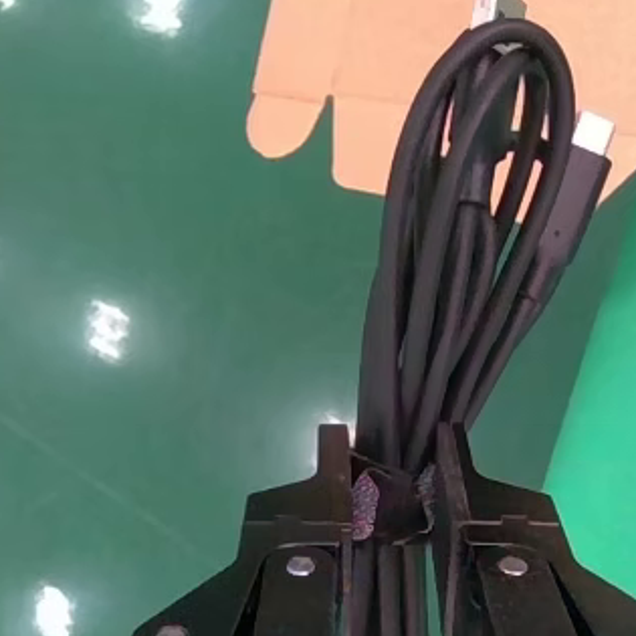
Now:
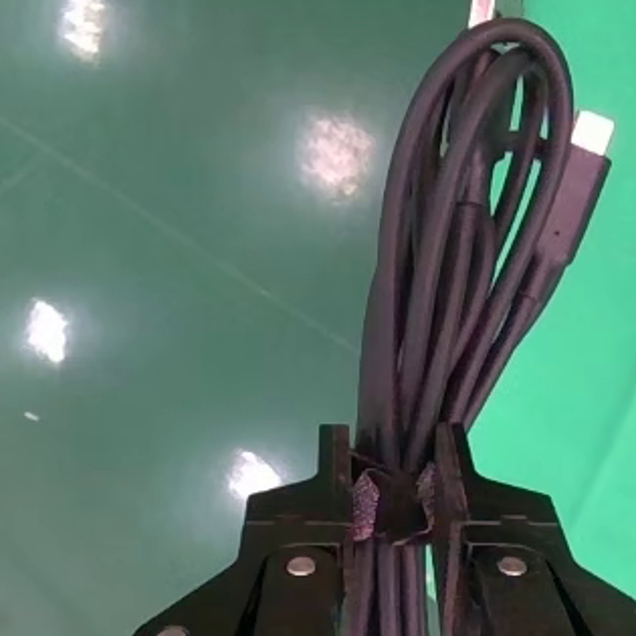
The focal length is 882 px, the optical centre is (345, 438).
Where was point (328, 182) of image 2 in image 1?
hidden
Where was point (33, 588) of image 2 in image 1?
out of view
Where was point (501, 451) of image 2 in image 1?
out of view
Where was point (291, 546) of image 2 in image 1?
on the gripper
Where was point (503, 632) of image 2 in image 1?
on the gripper
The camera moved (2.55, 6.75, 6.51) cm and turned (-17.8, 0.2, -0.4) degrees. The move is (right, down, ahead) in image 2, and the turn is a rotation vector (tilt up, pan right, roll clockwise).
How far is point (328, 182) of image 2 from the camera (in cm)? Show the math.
In image 1: hidden, so can't triangulate
Depth by eye ~ 46.0 cm
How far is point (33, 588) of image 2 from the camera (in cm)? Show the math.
In image 1: out of view, so can't triangulate
Depth by eye ~ 84.7 cm
